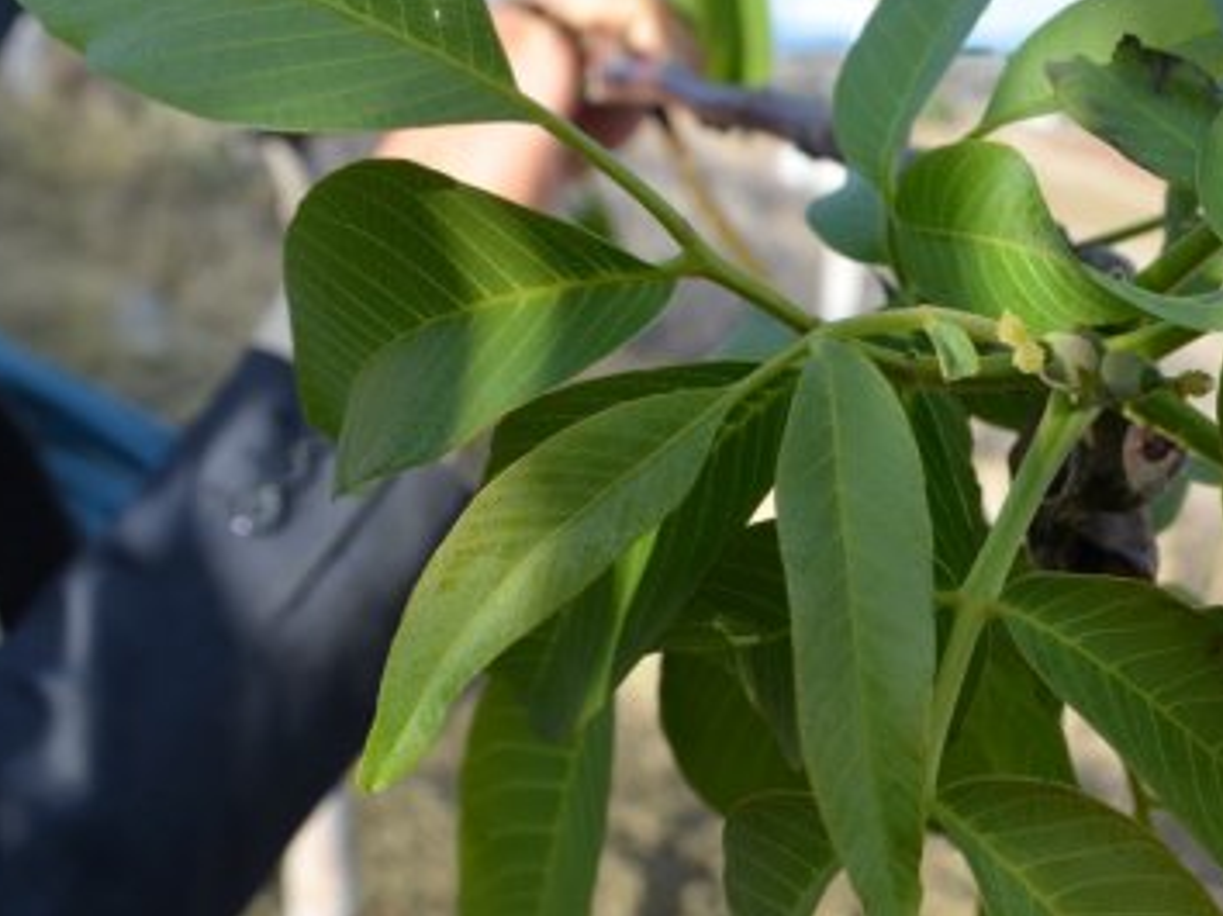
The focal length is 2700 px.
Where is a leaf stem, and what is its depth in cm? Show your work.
Location: (1000, 561)
Endpoints: (927, 807), (1065, 395)
Span in the image = √((1065 − 927)² + (807 − 395)²) = 434 px
Real span ≈ 7.2 cm
Depth = focal length × real span ÷ span in the image = 2700 × 7.2 ÷ 434 = 44.8 cm
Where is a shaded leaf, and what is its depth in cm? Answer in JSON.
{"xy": [861, 630], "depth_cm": 40.4}
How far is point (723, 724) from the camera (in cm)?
54.1
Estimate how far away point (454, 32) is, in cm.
46.2
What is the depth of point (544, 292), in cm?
47.5
